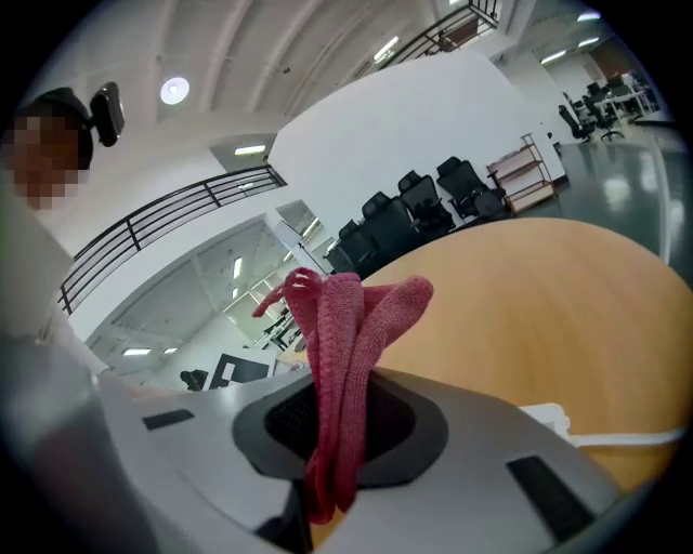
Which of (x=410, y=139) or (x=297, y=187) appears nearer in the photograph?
(x=410, y=139)

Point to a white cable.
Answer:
(633, 438)

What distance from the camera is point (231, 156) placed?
3366 millimetres

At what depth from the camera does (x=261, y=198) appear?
265.6cm

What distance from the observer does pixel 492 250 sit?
0.914 ft

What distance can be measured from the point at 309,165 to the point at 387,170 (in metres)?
1.493

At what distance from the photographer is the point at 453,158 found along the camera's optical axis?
159.6 centimetres

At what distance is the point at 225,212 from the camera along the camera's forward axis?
2.167 meters

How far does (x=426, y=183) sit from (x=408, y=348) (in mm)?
2091

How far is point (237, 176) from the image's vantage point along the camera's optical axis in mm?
2628

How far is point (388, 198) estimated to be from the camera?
61.27 inches

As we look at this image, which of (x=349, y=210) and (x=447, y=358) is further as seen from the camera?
(x=349, y=210)

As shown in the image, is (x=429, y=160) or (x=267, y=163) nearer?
(x=429, y=160)

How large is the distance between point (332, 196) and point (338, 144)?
3.036 ft

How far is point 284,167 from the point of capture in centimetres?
294.5

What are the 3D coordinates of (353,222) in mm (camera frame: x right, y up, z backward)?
(135, 826, -2133)

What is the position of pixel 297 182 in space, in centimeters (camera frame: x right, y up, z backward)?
(-96.7, 212.2, -305.4)

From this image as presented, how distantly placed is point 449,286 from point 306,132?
3.410m
